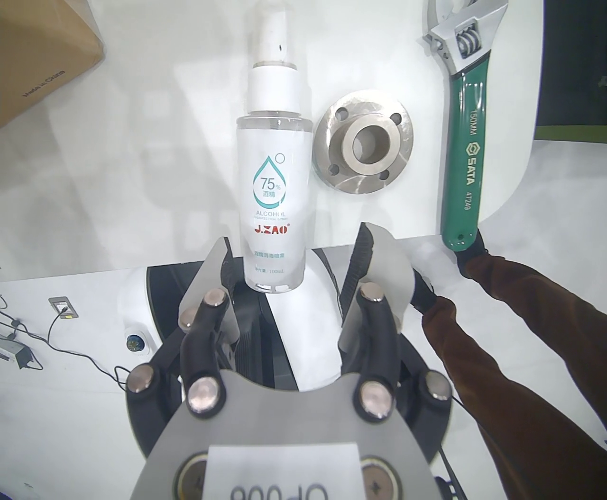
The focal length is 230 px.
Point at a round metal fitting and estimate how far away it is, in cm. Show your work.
Pixel: (363, 139)
Opposite edges: (339, 189), (387, 94)
Span in pixels = √((387 - 339)² + (189 - 94)²) = 106 px
Physical span ≈ 5.7 cm
Depth = focal length × physical span / span in pixels = 230 × 5.7 / 106 = 12.4 cm
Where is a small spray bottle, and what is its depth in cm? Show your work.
Pixel: (272, 136)
Opposite edges: (237, 145), (311, 147)
Span in pixels = √((311 - 237)² + (147 - 145)²) = 74 px
Physical span ≈ 3.6 cm
Depth = focal length × physical span / span in pixels = 230 × 3.6 / 74 = 11.2 cm
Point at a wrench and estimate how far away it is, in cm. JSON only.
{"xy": [462, 37], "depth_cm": 10.3}
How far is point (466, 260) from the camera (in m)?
0.759
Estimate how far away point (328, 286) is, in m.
0.539
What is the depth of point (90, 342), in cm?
106.3
